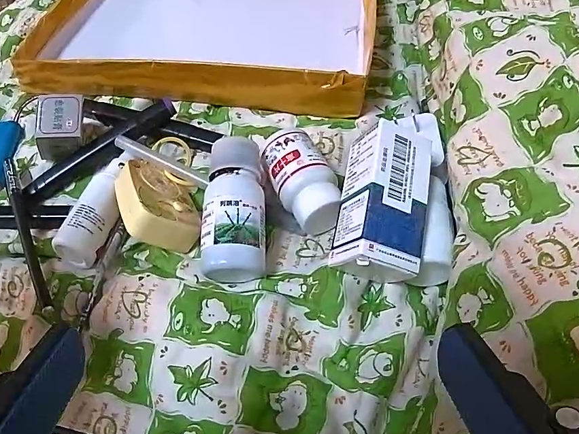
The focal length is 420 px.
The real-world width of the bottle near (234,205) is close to 33 millimetres.
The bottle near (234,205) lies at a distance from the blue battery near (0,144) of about 229 millimetres.
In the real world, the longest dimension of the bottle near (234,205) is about 83 millimetres.
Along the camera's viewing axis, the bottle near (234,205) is 218 millimetres out.
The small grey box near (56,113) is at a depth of 263 millimetres.
